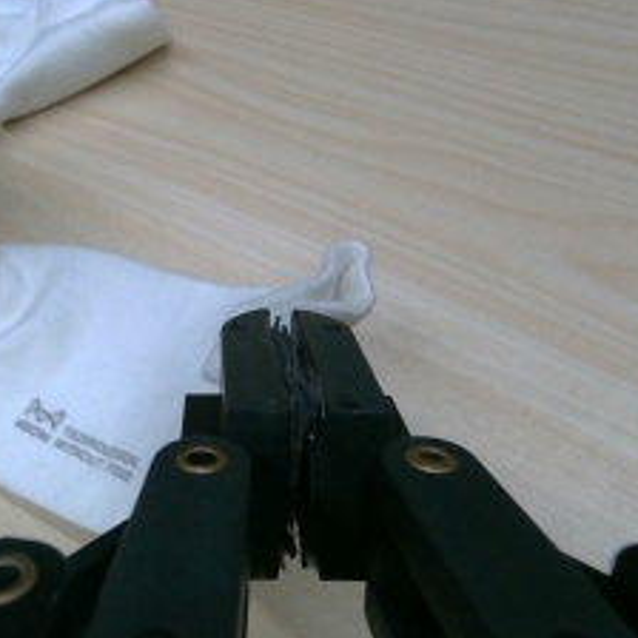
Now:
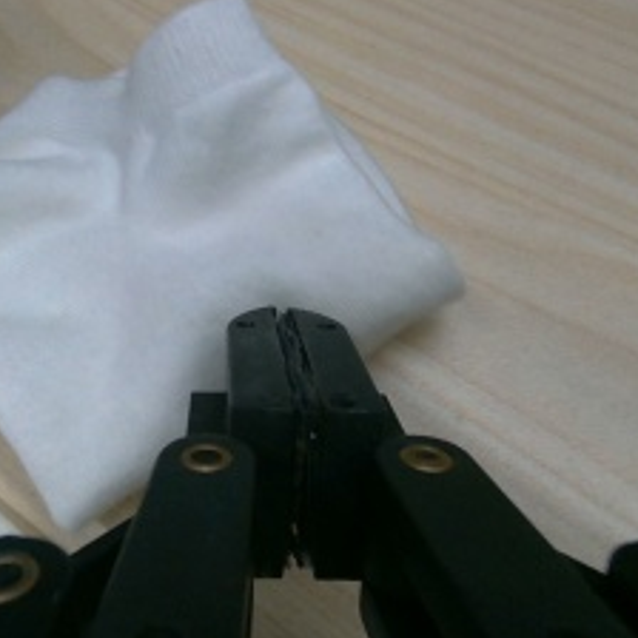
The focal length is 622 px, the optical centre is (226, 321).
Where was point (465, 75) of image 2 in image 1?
[356, 69]
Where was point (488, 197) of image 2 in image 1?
[369, 125]
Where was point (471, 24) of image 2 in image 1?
[360, 44]
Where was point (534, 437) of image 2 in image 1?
[392, 229]
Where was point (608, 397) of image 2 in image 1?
[433, 208]
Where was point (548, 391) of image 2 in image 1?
[400, 208]
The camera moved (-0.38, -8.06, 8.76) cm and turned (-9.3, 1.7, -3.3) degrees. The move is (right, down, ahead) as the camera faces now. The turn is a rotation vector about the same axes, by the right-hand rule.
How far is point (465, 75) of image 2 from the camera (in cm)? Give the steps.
Same point in image 1: (356, 69)
Lens distortion: small
Corrected for the turn = (356, 69) rotated by (9.3, -1.7, 3.3) degrees = (365, -47)
Shift in y = -47 - 75 = -122 px
Pixels from centre = -47 - 321 = -368 px
Depth = (focal length × move down - pixels from centre × move ahead) / shift = (622 × (-8.06) - (-368) × 8.76) / (-122) = (-5013.32 - (-3223.68)) / (-122) = -1789.64 / (-122) = 14.7 cm
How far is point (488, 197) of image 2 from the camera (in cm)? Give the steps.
Same point in image 1: (369, 125)
Lens distortion: small
Corrected for the turn = (369, 125) rotated by (9.3, -1.7, 3.3) degrees = (373, 18)
Shift in y = 18 - 197 = -179 px
Pixels from centre = 18 - 321 = -303 px
Depth = (focal length × move down - pixels from centre × move ahead) / shift = (622 × (-8.06) - (-303) × 8.76) / (-179) = (-5013.32 - (-2654.28)) / (-179) = -2359.04 / (-179) = 13.2 cm
